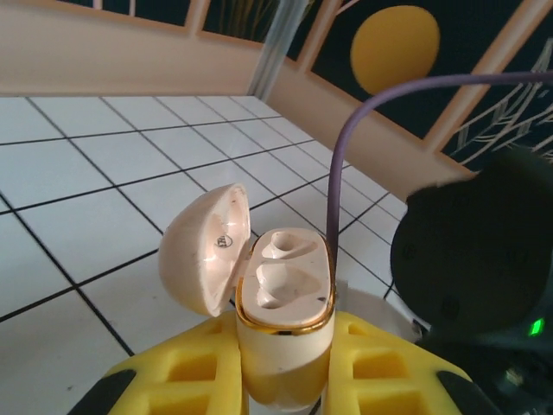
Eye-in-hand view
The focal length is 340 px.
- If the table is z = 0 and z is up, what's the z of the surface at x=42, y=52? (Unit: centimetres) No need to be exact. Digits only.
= 4
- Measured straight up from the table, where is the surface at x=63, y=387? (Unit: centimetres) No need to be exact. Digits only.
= 0
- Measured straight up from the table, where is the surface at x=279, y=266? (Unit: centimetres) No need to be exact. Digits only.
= 20
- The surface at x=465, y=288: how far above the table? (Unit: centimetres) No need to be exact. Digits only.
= 20
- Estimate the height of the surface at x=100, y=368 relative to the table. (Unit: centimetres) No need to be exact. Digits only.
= 0
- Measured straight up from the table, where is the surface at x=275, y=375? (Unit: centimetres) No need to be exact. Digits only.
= 19
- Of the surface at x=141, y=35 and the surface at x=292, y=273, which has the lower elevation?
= surface at x=141, y=35
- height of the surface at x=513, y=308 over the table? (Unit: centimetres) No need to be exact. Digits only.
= 21
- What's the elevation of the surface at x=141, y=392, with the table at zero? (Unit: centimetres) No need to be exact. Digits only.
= 19
